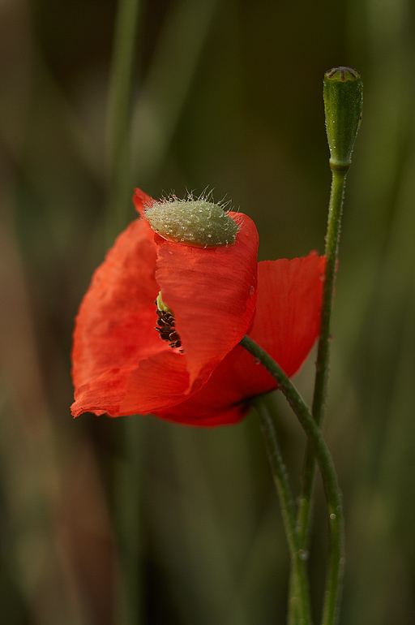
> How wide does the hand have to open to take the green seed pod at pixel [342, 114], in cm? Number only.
0.6
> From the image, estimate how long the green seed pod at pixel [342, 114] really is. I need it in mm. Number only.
17
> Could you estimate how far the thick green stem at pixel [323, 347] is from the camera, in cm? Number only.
16.0
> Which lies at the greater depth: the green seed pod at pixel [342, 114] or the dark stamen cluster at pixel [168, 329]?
dark stamen cluster
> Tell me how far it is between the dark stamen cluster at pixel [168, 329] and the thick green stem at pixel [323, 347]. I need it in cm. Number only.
3.5
